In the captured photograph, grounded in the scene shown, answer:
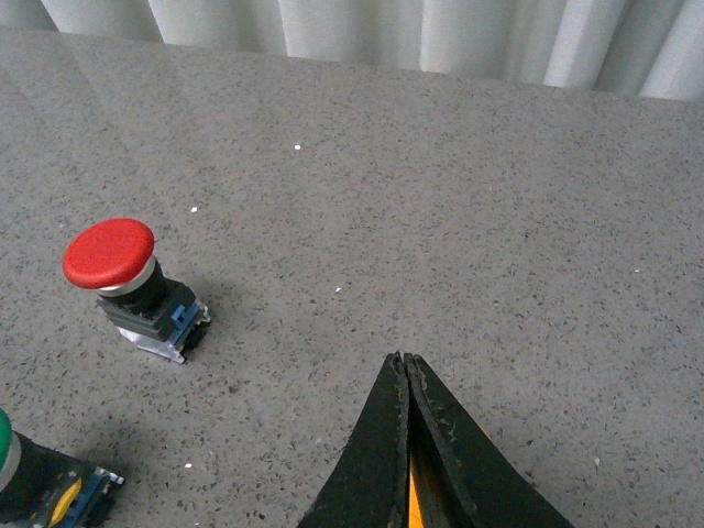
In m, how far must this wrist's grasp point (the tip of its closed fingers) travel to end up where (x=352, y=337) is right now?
0.142

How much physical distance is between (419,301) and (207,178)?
19.3 cm

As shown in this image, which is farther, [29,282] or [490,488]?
[29,282]

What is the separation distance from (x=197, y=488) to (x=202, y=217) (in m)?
0.180

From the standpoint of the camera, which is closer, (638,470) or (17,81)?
(638,470)

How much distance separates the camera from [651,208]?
0.286 metres

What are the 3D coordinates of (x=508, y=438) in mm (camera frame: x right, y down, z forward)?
(73, 79, 202)

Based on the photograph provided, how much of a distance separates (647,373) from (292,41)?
42.2 centimetres

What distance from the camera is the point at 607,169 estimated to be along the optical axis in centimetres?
31.2

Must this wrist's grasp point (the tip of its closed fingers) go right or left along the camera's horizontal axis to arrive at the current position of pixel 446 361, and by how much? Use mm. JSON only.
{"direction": "right", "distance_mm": 41}

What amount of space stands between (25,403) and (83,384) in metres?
0.029

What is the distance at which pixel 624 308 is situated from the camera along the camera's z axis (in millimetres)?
241

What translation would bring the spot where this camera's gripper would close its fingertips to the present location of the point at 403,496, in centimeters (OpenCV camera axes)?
(-0.1, 0.9, -3.9)

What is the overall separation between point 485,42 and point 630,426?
35.5 centimetres

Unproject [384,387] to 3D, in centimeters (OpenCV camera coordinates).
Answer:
(0.6, 2.3, 8.4)

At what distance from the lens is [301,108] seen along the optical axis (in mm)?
387

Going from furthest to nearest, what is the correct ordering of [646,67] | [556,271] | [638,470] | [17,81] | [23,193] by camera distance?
[17,81] → [646,67] → [23,193] → [556,271] → [638,470]

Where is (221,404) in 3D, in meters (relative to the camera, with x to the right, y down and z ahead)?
(-0.067, 0.069, 0.222)

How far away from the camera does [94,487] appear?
0.180 m

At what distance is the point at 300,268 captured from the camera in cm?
27.4

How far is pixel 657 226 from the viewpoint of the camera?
276 mm

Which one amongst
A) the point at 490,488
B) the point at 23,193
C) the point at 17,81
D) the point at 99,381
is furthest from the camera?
the point at 17,81

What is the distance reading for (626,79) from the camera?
39.1 cm

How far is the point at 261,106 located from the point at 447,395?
37.0 centimetres

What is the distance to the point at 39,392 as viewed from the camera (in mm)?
231

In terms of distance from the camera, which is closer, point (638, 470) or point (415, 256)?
point (638, 470)

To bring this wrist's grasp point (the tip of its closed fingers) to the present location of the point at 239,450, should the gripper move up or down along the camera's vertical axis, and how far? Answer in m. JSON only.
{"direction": "down", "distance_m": 0.064}
